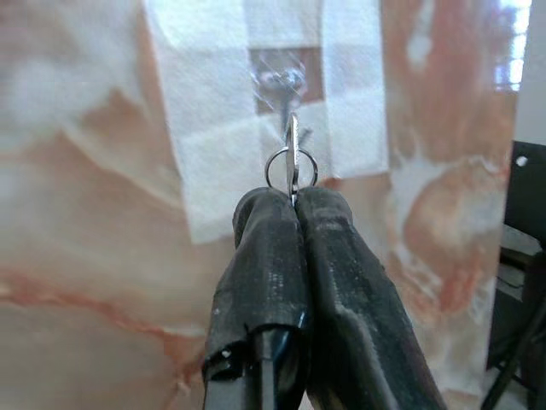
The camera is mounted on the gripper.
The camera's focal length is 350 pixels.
<question>Compare pixel column 476, row 164 with pixel column 159, row 304: which one is closer to the camera?</question>
<answer>Pixel column 159, row 304.</answer>
<question>Compare pixel column 308, row 39 with pixel column 513, row 131: which one is closer to the camera?</question>
<answer>Pixel column 308, row 39.</answer>
<question>Compare pixel column 206, row 243 with pixel column 304, row 261: which one is closer to the camera?</question>
<answer>Pixel column 304, row 261.</answer>
<question>Pixel column 155, row 373 is less than 7 cm from camera, true?</question>
<answer>No.</answer>
<question>Pixel column 206, row 243 from pixel column 308, row 39, distance? Measure in cm.</question>
<answer>9.4 cm.</answer>
